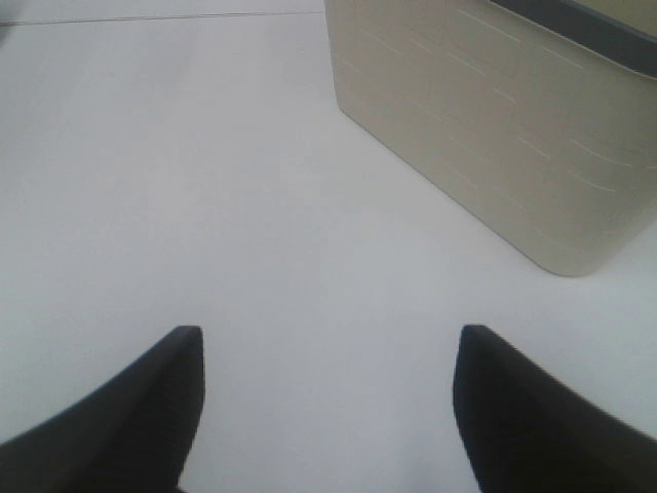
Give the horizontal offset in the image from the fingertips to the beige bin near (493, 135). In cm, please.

Estimate: 12.2 cm to the right.

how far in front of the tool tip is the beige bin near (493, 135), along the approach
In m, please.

About 0.262 m, forward only.

